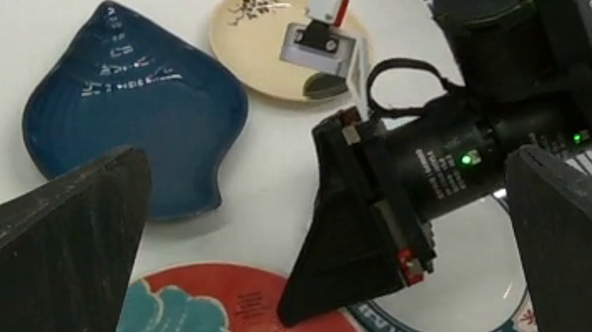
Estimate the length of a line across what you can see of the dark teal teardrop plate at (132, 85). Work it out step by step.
Actual size ≈ 14.4 cm
Opposite edges: (48, 73), (222, 159)
Apparent size = √((222 − 48)² + (159 − 73)²) = 194 px
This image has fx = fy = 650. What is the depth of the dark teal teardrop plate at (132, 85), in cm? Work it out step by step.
Depth = focal length × actual size ÷ apparent size = 650 × 14.4 ÷ 194 = 48.2 cm
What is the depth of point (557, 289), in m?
0.115
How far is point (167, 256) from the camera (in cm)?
44.3
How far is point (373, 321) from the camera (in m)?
0.435
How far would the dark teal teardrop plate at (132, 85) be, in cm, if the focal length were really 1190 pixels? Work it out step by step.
Depth = focal length × actual size ÷ apparent size = 1190 × 14.4 ÷ 194 = 88.3 cm
